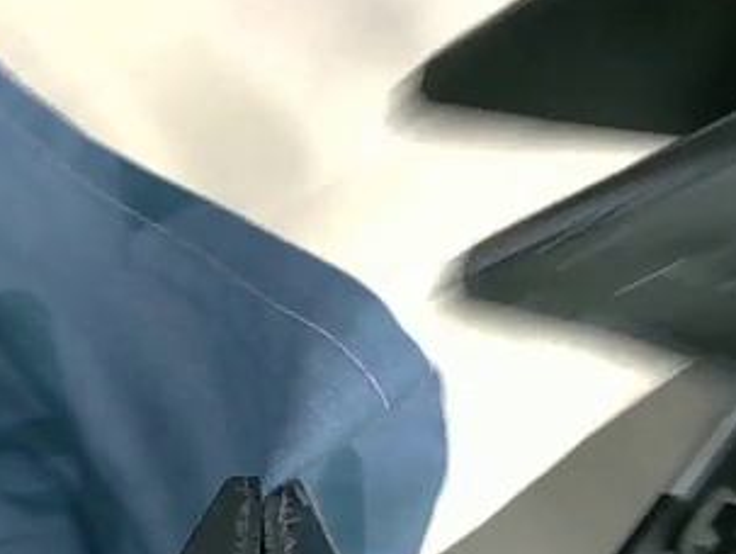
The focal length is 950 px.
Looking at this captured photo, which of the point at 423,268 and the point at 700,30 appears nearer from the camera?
the point at 700,30

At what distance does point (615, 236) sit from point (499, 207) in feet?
0.620

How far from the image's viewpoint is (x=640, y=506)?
0.496m

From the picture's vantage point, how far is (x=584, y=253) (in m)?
0.173

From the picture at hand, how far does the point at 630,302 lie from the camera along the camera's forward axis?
178 millimetres

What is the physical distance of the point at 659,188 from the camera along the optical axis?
167 millimetres

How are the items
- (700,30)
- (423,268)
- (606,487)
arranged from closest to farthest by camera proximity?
(700,30) → (423,268) → (606,487)

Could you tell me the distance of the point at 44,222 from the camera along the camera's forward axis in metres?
0.240

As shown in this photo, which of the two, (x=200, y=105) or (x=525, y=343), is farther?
(x=525, y=343)

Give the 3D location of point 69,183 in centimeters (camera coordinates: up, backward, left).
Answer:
(2.5, -24.7, 7.9)

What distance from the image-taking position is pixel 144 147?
289mm

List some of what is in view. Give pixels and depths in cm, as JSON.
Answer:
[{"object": "pillow", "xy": [197, 15], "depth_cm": 29.6}]

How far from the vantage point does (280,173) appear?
0.312 meters

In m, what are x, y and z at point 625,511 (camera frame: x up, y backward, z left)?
(-0.120, -0.491, -0.130)

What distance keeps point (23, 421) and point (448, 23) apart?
7.96 inches

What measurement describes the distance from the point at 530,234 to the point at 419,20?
180 mm

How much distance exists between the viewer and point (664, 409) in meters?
0.505

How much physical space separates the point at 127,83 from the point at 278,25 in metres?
0.054
